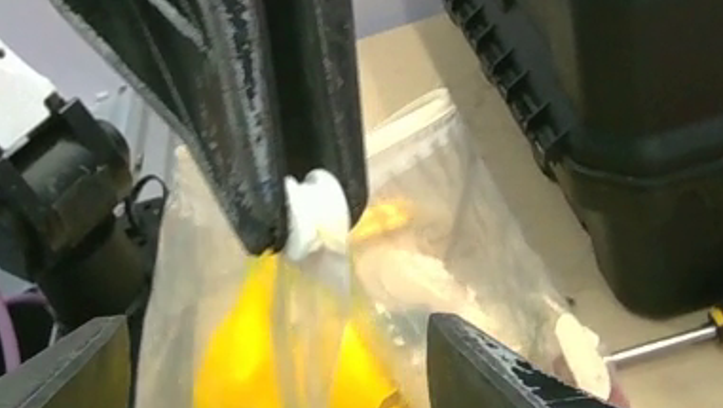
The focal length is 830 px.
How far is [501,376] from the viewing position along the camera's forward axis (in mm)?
104

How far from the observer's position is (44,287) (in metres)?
0.49

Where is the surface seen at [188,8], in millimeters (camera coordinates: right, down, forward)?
(-31, -34, 141)

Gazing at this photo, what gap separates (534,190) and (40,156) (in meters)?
0.30

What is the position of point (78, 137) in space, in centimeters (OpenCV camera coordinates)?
(-16.1, -3.7, 45.3)

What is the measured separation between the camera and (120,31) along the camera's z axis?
159mm

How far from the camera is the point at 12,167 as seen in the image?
1.398ft

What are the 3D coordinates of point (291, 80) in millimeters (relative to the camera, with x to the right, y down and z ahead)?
(-12, -21, 139)

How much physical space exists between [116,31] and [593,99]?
9.70 inches

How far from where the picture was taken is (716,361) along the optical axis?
16.29 inches

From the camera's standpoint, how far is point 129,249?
51.7cm

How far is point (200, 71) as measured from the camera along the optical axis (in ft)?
0.47

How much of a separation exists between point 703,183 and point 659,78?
0.05 metres

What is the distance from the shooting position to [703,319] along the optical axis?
1.415ft

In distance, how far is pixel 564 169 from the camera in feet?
1.24

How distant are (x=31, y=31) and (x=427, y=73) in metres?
0.36
